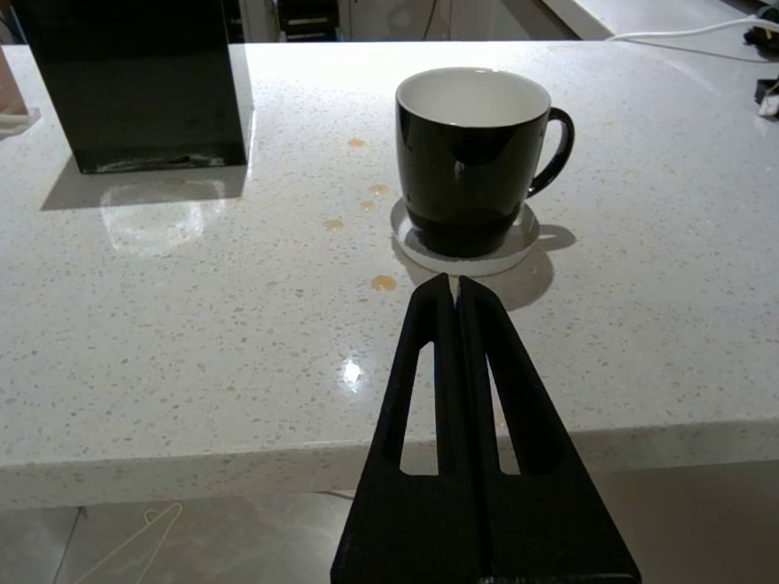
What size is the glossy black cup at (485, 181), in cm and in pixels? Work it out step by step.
Physical size ≈ 12.2 cm
Edge pixels: (485, 69), (485, 253)
Size in pixels = 253 − 69 = 184 px
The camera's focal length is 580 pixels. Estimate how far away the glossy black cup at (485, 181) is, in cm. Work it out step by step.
Depth = focal length × physical size ÷ size in pixels = 580 × 12.2 ÷ 184 = 38.5 cm
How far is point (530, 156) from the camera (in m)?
0.339
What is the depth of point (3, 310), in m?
0.347
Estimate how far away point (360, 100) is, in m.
0.590
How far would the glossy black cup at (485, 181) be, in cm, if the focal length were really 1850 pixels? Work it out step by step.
Depth = focal length × physical size ÷ size in pixels = 1850 × 12.2 ÷ 184 = 122.7 cm
